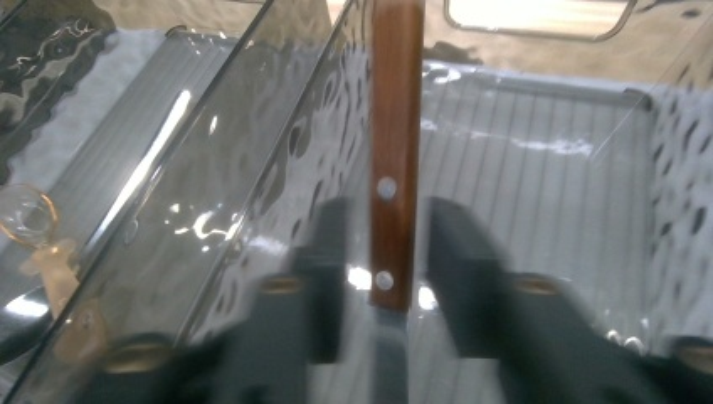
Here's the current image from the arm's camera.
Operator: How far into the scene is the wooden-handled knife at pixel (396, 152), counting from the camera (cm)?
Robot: Depth: 8.5 centimeters.
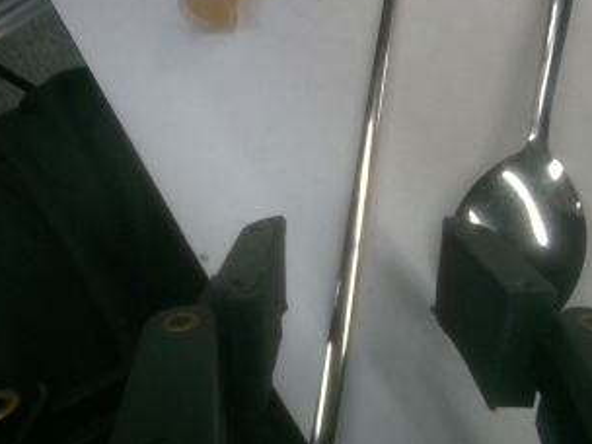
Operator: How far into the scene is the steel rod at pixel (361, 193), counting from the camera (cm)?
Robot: Depth: 13.6 centimeters.
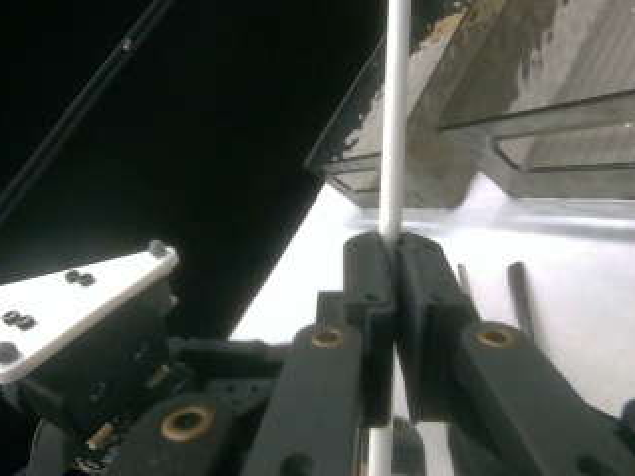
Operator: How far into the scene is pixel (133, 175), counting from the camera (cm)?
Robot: Depth: 109.6 centimeters.
